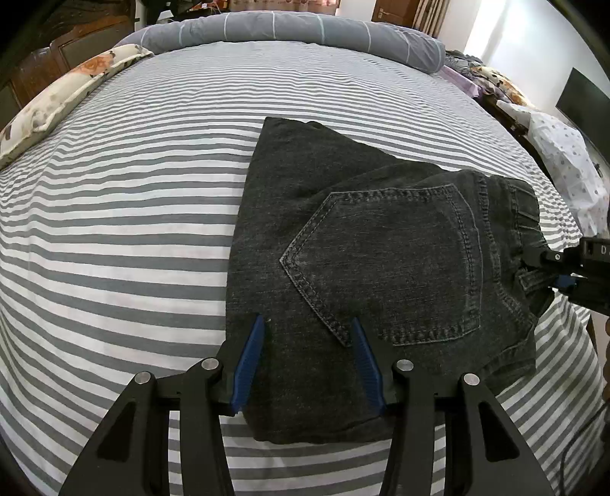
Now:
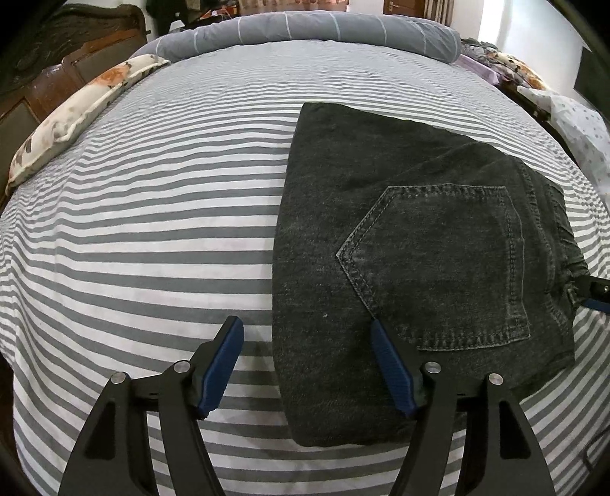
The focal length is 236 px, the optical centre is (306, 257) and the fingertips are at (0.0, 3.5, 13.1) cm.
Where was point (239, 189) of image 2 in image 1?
[207, 197]
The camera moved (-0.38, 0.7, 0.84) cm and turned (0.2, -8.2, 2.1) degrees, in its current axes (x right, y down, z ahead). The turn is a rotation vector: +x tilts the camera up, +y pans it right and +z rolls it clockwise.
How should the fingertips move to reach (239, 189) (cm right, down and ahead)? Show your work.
In image 1: (207, 197)
Lens distortion: too large to triangulate
Depth by eye ≈ 15.9 cm
Right of the camera ≈ -4.8 cm
Down from the camera ≈ -4.8 cm
Offset = (right, down, depth) - fingertips = (-4.8, -4.8, 15.9) - (0.0, 3.5, 13.1) = (-4.8, -8.3, 2.8) cm
Is that point where the fingertips would close? no
